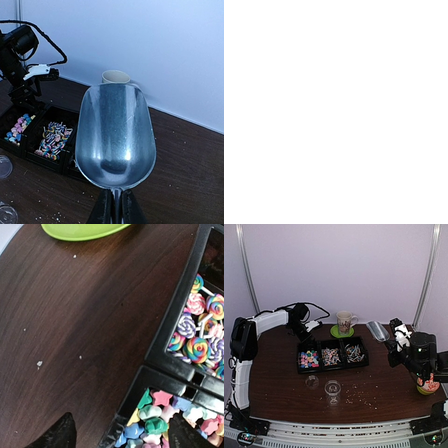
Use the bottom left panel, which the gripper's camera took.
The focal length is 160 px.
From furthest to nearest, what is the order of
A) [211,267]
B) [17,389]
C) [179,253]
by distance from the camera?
[17,389], [179,253], [211,267]

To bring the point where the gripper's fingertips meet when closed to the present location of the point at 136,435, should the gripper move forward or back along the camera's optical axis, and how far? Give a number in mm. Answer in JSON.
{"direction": "forward", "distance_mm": 53}

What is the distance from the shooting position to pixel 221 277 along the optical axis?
13.1 centimetres

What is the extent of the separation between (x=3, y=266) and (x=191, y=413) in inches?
12.90

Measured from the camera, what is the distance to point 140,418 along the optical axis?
0.491ft

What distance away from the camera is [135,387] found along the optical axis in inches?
3.38

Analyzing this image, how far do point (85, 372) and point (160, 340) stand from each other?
0.354ft

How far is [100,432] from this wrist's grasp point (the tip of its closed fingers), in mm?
98

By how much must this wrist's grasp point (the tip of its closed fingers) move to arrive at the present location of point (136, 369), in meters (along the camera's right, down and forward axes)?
(0.019, -0.020, 0.071)

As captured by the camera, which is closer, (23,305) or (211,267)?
(211,267)

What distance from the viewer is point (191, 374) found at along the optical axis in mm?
81

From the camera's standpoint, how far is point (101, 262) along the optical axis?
0.172 meters

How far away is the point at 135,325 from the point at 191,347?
0.062m

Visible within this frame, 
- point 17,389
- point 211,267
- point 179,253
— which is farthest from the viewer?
point 17,389

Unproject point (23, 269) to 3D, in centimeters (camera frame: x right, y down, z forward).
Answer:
(-12.8, -9.6, 18.8)

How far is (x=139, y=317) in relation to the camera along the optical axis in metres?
0.164

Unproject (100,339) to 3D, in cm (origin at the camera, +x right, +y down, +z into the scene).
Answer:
(-1.2, 0.4, 16.8)

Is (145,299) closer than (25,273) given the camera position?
Yes

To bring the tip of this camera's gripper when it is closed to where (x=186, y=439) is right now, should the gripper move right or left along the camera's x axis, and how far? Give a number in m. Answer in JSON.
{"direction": "right", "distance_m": 0.032}

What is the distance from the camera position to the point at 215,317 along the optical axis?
14.0 centimetres

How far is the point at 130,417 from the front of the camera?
3.36 inches

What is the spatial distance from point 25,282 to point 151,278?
0.164 meters

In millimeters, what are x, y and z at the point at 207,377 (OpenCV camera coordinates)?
(57, 25, 80)

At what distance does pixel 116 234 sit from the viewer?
0.171 metres

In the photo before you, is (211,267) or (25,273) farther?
(25,273)

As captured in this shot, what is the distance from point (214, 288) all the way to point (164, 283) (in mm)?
62

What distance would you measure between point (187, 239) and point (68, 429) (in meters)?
0.234
